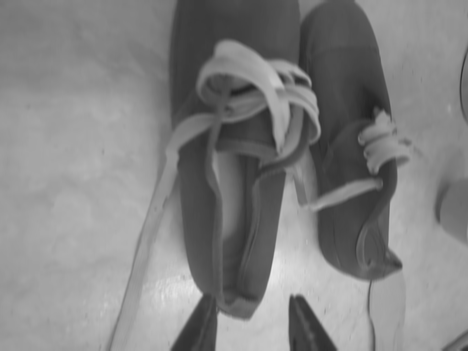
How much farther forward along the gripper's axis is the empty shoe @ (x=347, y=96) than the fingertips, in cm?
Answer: 14.6
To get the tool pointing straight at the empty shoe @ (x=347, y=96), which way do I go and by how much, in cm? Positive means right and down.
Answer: (9.2, -4.9)
